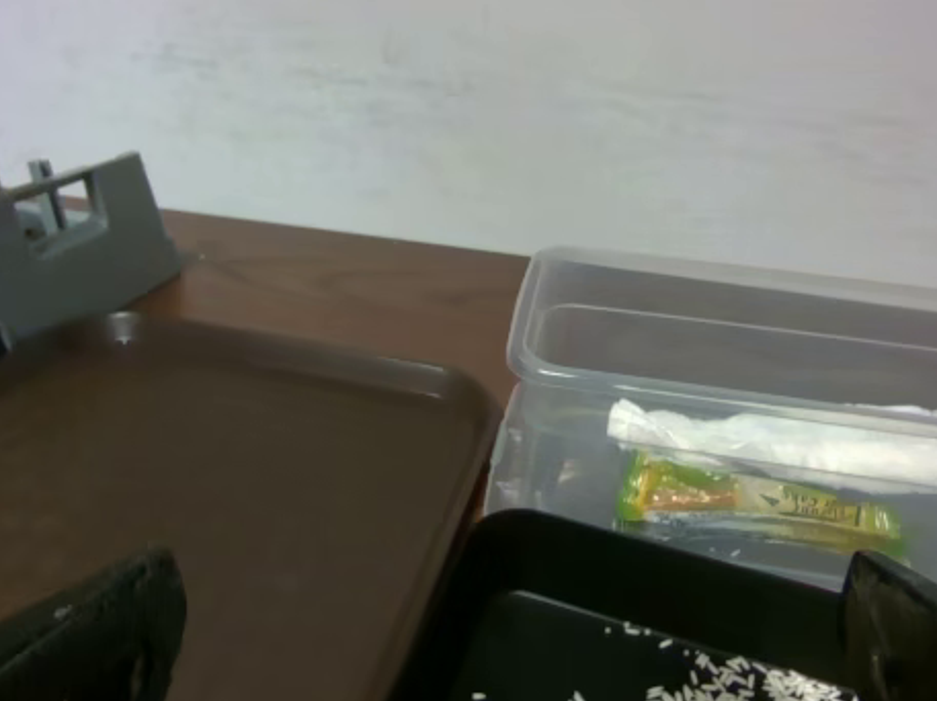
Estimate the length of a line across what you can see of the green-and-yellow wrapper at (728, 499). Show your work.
True size ≈ 13.2 cm
Opposite edges: (623, 485), (899, 522)
Size in pixels = √((899 − 623)² + (522 − 485)²) = 278 px
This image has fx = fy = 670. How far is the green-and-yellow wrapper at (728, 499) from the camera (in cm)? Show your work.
Distance = focal length × true size / size in pixels = 670 × 13.2 / 278 = 31.8 cm
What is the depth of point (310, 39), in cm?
55.4
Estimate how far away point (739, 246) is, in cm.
57.4
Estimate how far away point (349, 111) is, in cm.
57.8
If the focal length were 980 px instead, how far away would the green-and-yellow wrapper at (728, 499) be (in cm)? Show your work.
Distance = focal length × true size / size in pixels = 980 × 13.2 / 278 = 46.5 cm
